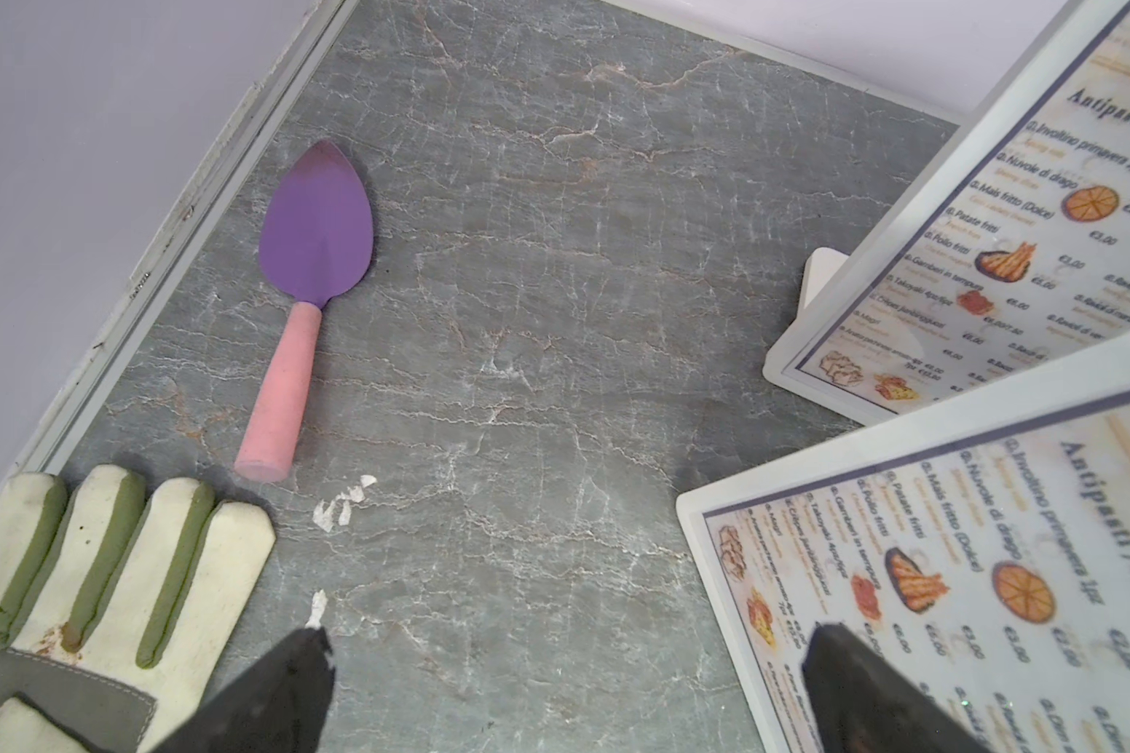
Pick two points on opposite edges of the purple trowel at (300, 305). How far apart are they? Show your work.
Real span ≈ 21.1 cm
Edge pixels: (257, 481), (339, 151)
Span in the image = √((339 - 257)² + (481 - 151)²) = 340 px
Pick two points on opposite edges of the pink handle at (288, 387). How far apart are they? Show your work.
Real span ≈ 10.4 cm
Edge pixels: (257, 481), (316, 306)
Span in the image = √((316 - 257)² + (481 - 306)²) = 185 px
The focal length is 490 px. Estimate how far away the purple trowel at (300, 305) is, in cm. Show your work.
Distance = focal length · real span / span in the image = 490 · 21.1 / 340 = 30.4 cm
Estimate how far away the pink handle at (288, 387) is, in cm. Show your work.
Distance = focal length · real span / span in the image = 490 · 10.4 / 185 = 27.5 cm
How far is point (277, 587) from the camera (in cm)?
26.9
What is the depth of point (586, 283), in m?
0.337
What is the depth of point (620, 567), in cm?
28.5
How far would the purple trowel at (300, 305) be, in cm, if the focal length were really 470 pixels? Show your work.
Distance = focal length · real span / span in the image = 470 · 21.1 / 340 = 29.2 cm
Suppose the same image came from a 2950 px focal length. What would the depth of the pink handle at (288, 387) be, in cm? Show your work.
Distance = focal length · real span / span in the image = 2950 · 10.4 / 185 = 165.8 cm
